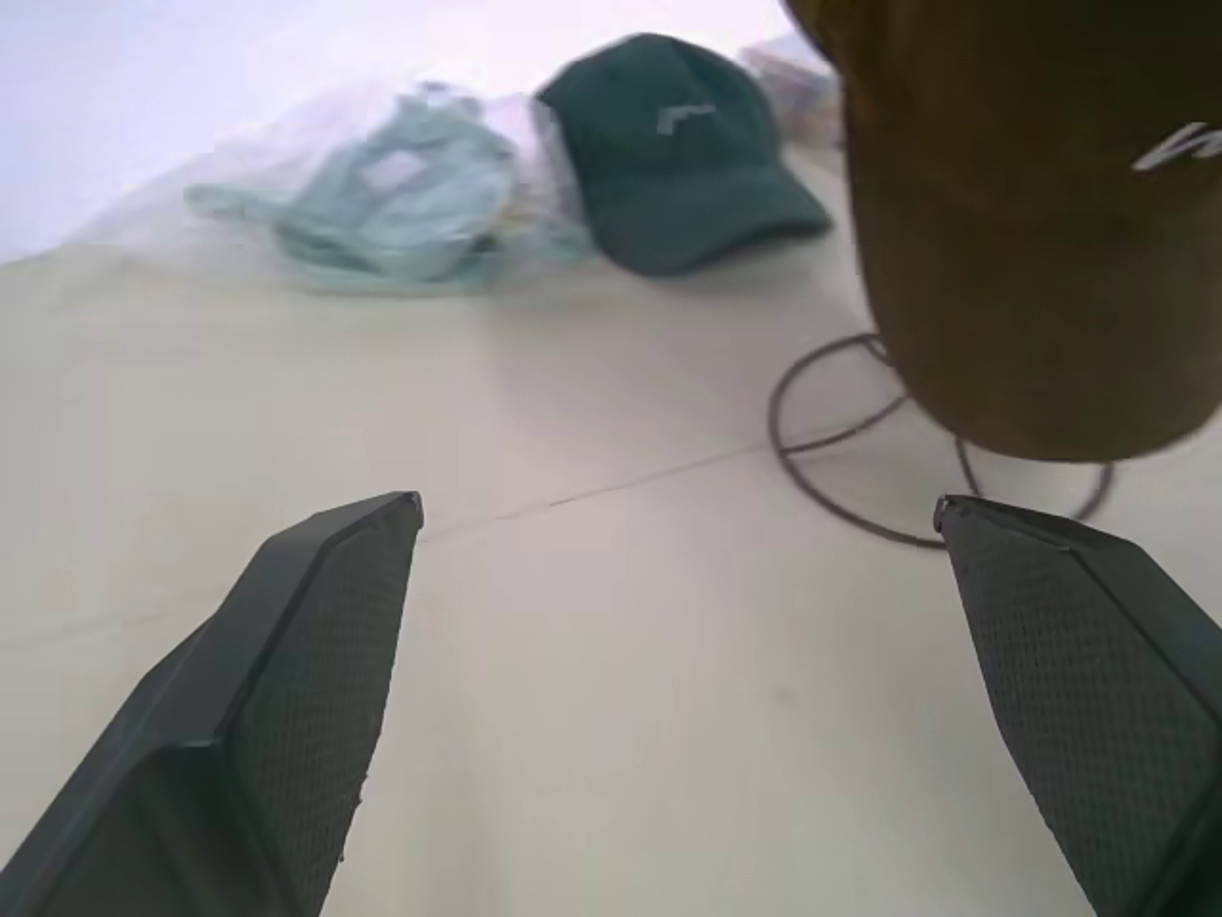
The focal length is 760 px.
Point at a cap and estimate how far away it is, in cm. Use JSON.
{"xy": [673, 138], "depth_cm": 49.8}
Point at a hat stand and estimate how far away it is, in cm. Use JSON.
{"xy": [787, 453], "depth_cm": 36.2}
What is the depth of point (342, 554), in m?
0.076
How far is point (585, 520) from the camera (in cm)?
34.3
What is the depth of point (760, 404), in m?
0.389
